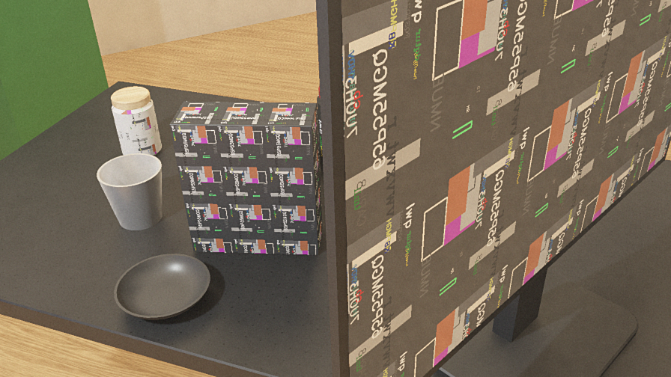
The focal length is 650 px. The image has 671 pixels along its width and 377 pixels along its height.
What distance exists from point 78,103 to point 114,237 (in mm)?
1586

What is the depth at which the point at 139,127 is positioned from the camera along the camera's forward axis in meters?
1.048

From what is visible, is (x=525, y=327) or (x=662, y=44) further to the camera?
(x=525, y=327)

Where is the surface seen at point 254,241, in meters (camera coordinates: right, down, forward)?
(-0.107, 0.071, 0.863)

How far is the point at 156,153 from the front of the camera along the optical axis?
1.101m

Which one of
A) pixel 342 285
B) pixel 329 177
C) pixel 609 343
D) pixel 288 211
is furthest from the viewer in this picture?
pixel 288 211

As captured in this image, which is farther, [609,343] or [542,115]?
[609,343]

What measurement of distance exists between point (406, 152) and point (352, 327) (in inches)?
4.90

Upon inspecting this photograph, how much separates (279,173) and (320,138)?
0.210 metres

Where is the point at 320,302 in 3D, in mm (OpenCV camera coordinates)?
(-19, 139, 793)

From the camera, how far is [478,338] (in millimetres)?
725

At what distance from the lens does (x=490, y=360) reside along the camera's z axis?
69.9 centimetres

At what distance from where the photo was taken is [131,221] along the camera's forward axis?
0.911 meters

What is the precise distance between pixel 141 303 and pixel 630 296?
1.943 ft

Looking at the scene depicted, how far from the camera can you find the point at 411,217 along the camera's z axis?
17.23 inches

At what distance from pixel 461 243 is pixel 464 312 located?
0.087 metres

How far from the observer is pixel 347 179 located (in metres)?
0.370

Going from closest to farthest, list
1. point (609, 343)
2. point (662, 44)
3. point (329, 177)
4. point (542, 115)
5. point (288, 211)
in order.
point (329, 177) < point (542, 115) < point (662, 44) < point (609, 343) < point (288, 211)

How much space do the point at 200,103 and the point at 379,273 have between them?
0.459 meters

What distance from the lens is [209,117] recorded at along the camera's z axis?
78.3 centimetres

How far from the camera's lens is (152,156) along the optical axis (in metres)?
0.930

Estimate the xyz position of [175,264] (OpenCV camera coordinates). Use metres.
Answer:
(-0.205, 0.098, 0.838)

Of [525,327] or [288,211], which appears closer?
[525,327]
